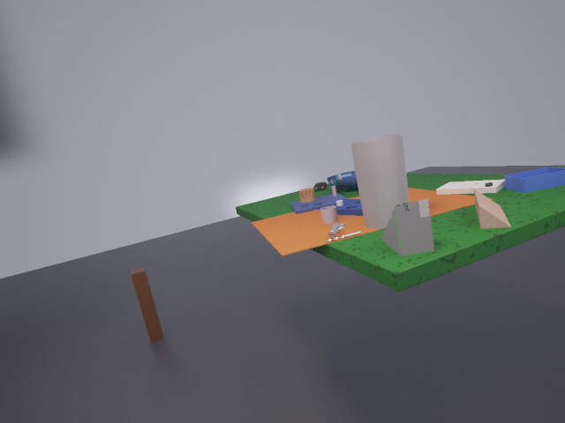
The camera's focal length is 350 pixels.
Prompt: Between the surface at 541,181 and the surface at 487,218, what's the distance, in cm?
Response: 25.8

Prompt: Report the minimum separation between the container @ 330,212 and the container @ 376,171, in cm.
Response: 7.2

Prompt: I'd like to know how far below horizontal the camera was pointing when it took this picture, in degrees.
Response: 11

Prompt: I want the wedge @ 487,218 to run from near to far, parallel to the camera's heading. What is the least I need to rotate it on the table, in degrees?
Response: 27

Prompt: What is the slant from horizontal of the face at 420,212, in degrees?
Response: 90

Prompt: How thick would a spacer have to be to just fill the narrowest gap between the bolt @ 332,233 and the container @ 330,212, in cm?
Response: 6.8

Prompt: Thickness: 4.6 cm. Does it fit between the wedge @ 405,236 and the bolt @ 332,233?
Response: yes

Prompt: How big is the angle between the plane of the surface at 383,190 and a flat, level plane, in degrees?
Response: 88

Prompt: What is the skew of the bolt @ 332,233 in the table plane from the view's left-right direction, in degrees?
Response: 58

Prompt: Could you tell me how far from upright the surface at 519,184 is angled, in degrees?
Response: 0

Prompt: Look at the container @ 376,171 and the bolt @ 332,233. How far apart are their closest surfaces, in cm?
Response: 4.0

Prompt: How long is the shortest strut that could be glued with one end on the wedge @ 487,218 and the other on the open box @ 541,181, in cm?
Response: 10.3

